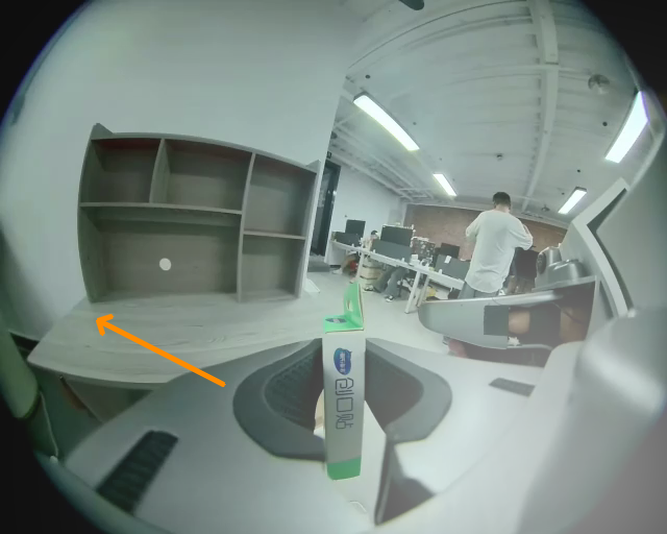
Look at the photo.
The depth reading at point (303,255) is 66.3 centimetres.
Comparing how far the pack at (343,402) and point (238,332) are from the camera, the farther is point (238,332).
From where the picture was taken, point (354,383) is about 8.0 centimetres away.
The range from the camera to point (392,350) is 7.9 centimetres.
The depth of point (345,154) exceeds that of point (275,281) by 235.7 centimetres.
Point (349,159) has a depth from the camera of 317.4 centimetres.
